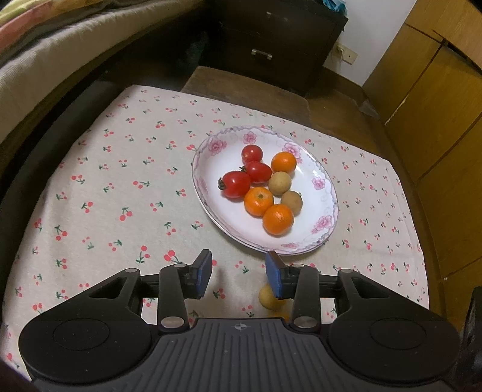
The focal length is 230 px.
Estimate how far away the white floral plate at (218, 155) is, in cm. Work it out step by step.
Actual span ≈ 18.0 cm
Edges: (199, 146), (329, 235)
Apparent span = sqrt((329 - 199)^2 + (235 - 146)^2) = 158 px
Depth = focal length * actual span / apparent span = 230 * 18.0 / 158 = 26.2 cm
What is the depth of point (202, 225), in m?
0.237
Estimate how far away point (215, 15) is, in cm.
69.3
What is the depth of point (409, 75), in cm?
75.7
